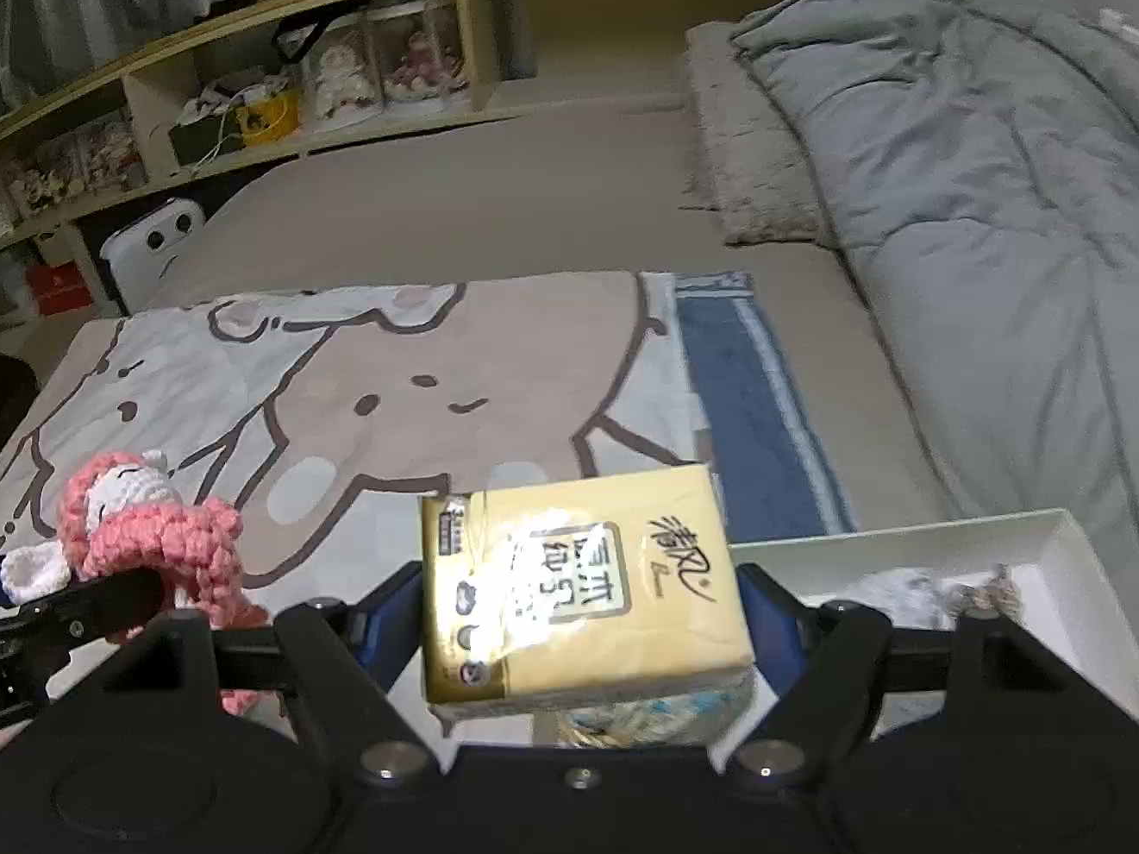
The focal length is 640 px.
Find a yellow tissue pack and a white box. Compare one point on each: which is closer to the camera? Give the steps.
Yellow tissue pack: pixel (579, 586), depth ≈ 12.2 cm
White box: pixel (1067, 534), depth ≈ 30.0 cm
Compare the depths: 12.2 < 30.0
Closer: yellow tissue pack
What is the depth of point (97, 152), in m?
1.045
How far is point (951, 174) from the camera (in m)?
0.488
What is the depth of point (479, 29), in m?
0.951
